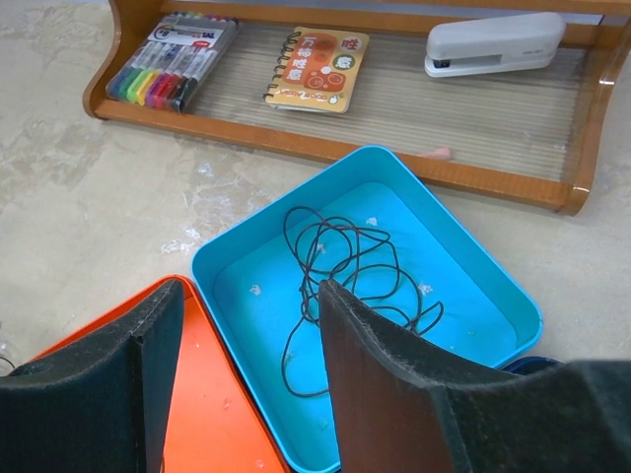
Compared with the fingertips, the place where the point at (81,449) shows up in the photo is lower.
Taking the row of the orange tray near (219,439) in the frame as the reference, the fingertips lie above it.
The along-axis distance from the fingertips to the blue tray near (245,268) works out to 14.1cm.
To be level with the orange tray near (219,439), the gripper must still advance 0.6cm.
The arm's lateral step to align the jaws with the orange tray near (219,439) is 2.5cm left.
